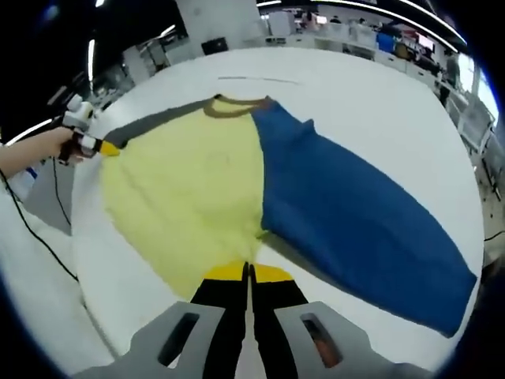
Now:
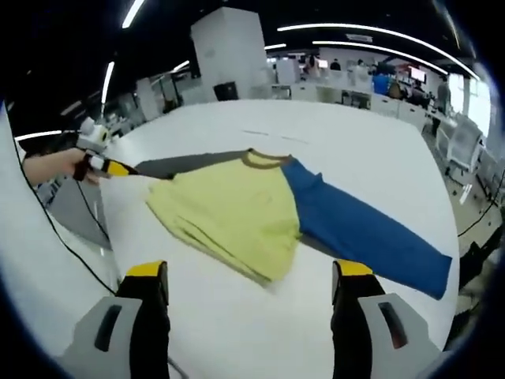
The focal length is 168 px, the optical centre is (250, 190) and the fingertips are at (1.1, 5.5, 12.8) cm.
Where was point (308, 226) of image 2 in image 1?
[277, 215]
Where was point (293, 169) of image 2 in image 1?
[270, 115]
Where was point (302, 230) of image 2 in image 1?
[265, 224]
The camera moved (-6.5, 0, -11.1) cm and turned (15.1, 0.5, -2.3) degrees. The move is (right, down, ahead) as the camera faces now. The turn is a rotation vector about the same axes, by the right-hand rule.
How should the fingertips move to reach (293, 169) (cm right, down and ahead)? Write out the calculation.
In image 1: (270, 115)
Lens distortion: small
With the camera's turn undone = (270, 115) rotated by (-15.1, -0.5, 2.3) degrees = (269, 164)
Disparity in x = 269 - 293 = -24 px
Pixels from centre = 269 - 250 = 19 px
Depth = (focal length * move right - pixels from centre * move ahead) / disparity = (168 * (-6.5) - 19 * (-11.1)) / (-24) = (-1092 - (-210.9)) / (-24) = -881.1 / (-24) = 36.7 cm
Right of the camera ~ 9.8 cm
Down from the camera ~ -4.7 cm
Offset = (right, down, depth) - fingertips = (9.8, -4.7, 36.7) - (1.1, 5.5, 12.8) = (8.7, -10.2, 23.9) cm
Between the fingers? no
